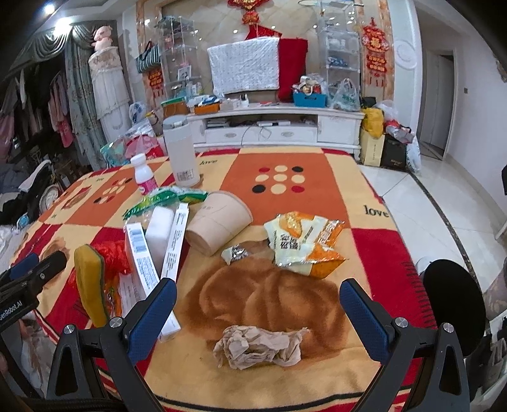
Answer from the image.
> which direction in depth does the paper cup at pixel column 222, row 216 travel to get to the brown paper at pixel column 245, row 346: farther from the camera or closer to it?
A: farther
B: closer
B
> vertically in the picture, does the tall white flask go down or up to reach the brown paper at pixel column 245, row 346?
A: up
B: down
B
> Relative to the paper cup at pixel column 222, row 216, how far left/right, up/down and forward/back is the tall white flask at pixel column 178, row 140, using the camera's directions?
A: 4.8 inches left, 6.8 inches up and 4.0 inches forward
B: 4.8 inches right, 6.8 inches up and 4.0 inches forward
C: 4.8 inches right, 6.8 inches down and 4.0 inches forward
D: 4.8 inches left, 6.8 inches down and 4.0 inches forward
A
